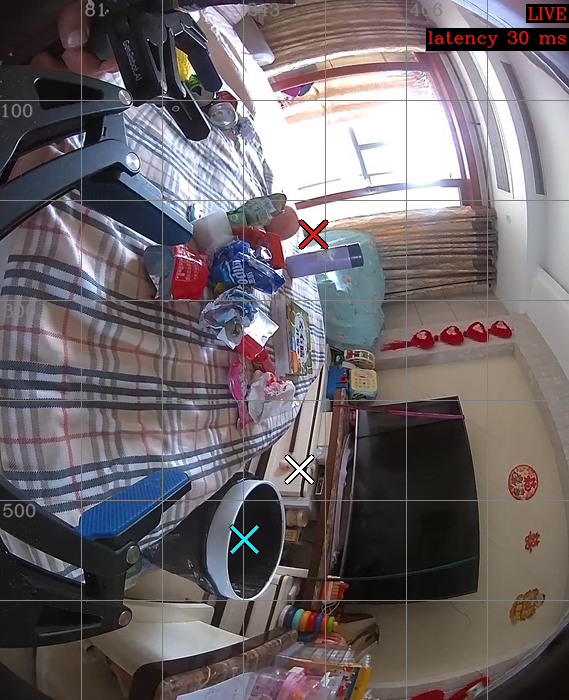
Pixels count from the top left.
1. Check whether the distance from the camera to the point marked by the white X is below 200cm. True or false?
True.
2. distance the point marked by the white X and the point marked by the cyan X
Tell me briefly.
Around 92.6cm, point to point.
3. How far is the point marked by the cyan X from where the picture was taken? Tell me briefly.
Close to 40.5cm.
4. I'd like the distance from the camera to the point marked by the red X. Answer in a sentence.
It's roughly 235.9cm from the lens.
